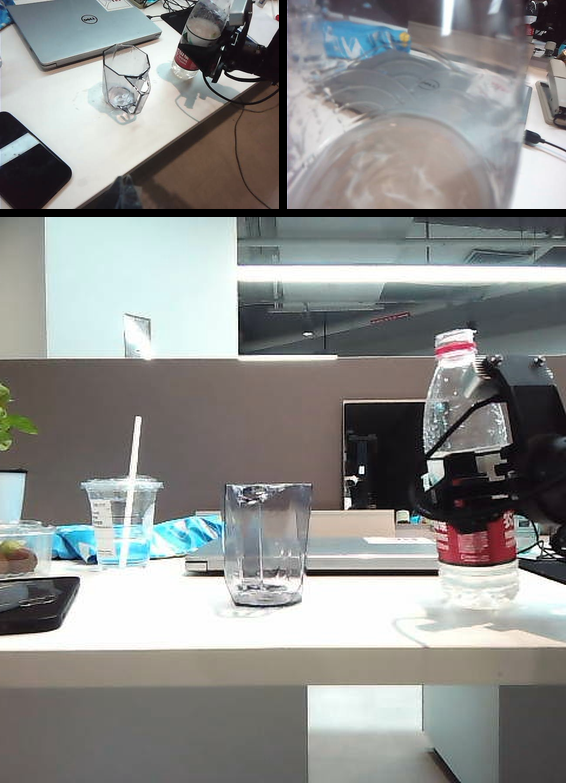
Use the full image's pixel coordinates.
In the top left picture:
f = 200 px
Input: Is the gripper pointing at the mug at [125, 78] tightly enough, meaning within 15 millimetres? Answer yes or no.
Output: no
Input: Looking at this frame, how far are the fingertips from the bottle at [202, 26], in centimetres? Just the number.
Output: 34
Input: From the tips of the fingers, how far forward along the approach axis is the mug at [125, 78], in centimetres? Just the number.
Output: 22
